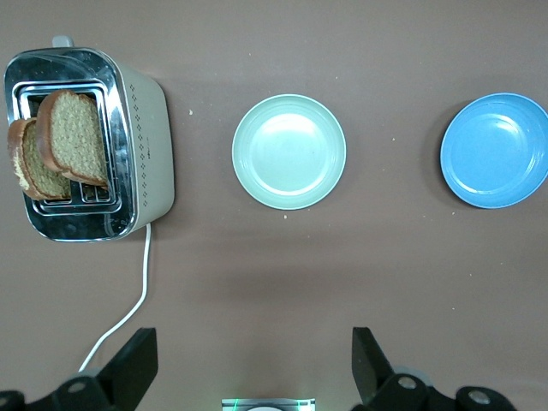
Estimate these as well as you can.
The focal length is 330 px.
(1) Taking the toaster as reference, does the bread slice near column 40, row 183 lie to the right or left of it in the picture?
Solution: Left.
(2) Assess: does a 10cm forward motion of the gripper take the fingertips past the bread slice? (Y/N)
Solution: N.
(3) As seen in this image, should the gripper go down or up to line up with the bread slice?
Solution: Up.
